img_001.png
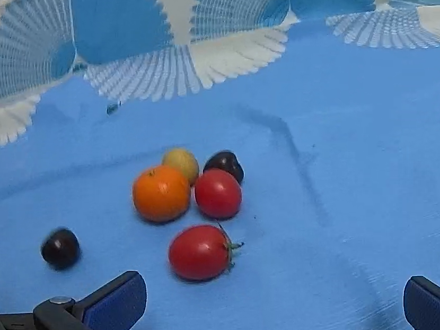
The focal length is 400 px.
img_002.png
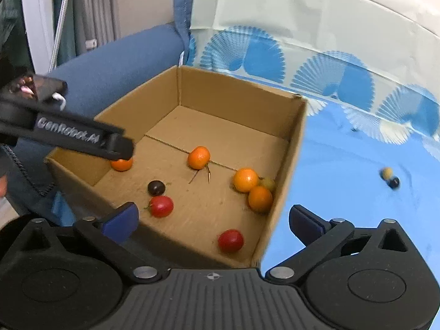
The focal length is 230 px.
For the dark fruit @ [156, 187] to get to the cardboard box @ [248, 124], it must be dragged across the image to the right.
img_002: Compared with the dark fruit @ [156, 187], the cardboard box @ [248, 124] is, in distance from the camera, farther.
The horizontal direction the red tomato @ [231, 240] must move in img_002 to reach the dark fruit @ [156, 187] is left.
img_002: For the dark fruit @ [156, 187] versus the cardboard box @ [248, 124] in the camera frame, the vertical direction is down.
